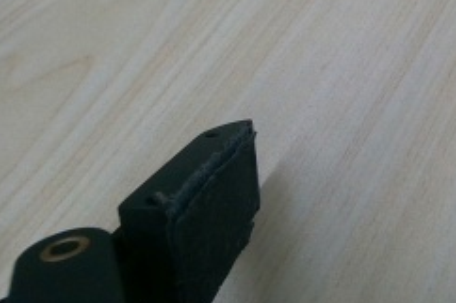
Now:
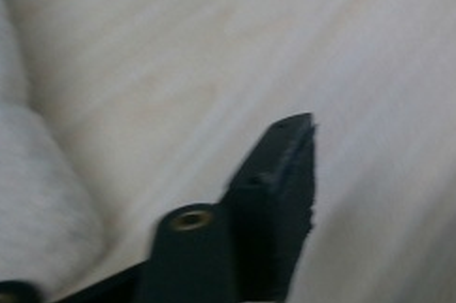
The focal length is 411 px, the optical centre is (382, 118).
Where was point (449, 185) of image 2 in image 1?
[364, 120]
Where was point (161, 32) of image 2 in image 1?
[23, 8]
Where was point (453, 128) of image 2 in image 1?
[363, 63]
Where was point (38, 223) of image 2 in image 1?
out of view
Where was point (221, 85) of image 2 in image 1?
[99, 54]
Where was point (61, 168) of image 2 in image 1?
out of view
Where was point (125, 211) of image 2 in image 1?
out of view
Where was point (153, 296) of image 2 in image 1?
on the gripper
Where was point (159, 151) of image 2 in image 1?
[26, 134]
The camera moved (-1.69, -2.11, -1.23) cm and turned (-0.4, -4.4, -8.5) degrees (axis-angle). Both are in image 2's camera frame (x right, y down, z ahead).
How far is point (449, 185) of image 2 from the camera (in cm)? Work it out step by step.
In image 1: (364, 120)
Lens distortion: small
Corrected for the turn = (364, 120) rotated by (0.4, 4.4, 8.5) degrees = (396, 117)
Parallax in y = 117 - 185 = -68 px
Pixels from centre = 117 - 118 = -1 px
Depth = (focal length * move down - pixels from centre * move ahead) / parallax = (411 * (-2.11) - (-1) * (-1.23)) / (-68) = (-867.21 - 1.23) / (-68) = -868.44 / (-68) = 12.8 cm
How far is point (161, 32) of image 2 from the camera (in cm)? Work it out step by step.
In image 1: (23, 8)
Lens distortion: small
Corrected for the turn = (23, 8) rotated by (0.4, 4.4, 8.5) degrees = (93, -35)
Parallax in x = 93 - 161 = -68 px
Pixels from centre = 93 - 382 = -289 px
Depth = (focal length * move right - pixels from centre * move ahead) / parallax = (411 * (-1.69) - (-289) * (-1.23)) / (-68) = (-694.59 - 355.47) / (-68) = -1050.06 / (-68) = 15.4 cm
